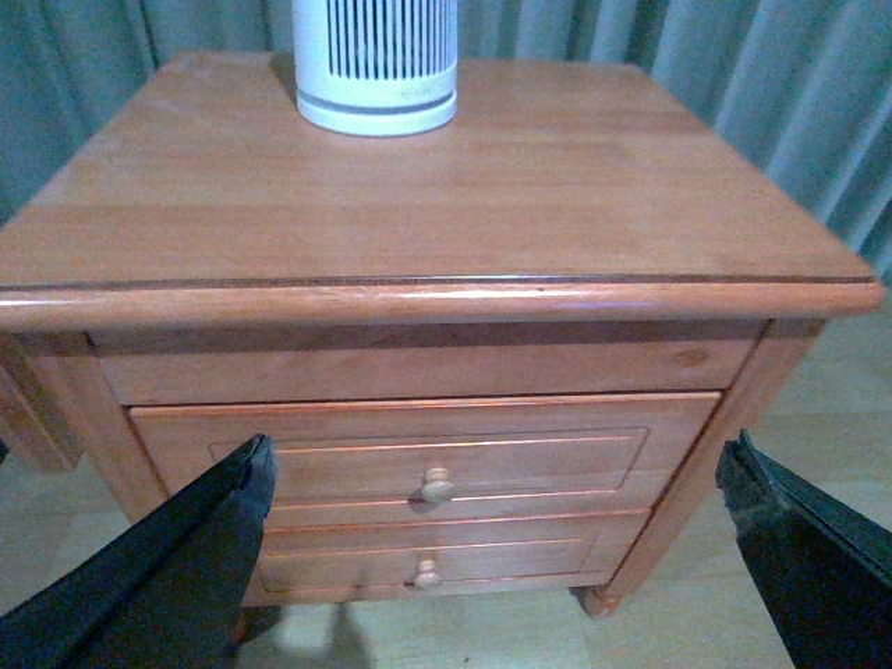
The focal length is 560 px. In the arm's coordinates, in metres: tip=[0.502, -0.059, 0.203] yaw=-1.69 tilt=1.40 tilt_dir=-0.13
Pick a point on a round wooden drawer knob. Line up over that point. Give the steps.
Round wooden drawer knob: pixel (438, 488)
Spot straight below the gripper: (461, 628)
Offset right in the picture ≈ 0.002 m
Offset up in the picture ≈ 0.162 m
Picture right, in the arm's axes = (cos(yaw), sin(yaw)) = (cos(-1.69), sin(-1.69)) = (-0.119, -0.993)
Picture up, in the arm's axes = (-sin(yaw), cos(yaw)) = (0.993, -0.119)
Move = offset right × picture right + offset up × picture up = 0.002 × (-0.119, -0.993) + 0.162 × (0.993, -0.119) = (0.161, -0.021) m
Goal = tip + move = (0.502, -0.059) + (0.161, -0.021) = (0.663, -0.080) m
Length of the move = √(0.161² + (-0.021)²) = 0.162 m
Lined up to begin with (within 0.02 m)? 0.162 ≥ 0.02, so no
